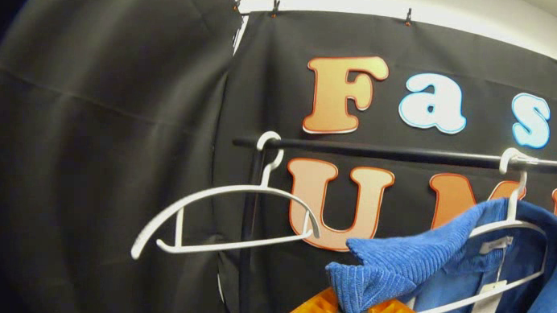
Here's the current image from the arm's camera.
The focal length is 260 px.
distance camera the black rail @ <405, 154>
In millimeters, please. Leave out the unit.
265
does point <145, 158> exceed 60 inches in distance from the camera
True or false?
false
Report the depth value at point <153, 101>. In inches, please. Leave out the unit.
23.4
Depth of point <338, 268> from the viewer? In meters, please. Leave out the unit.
0.116
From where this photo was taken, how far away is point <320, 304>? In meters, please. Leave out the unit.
0.109
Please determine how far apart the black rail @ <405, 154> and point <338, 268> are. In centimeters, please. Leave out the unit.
20.0
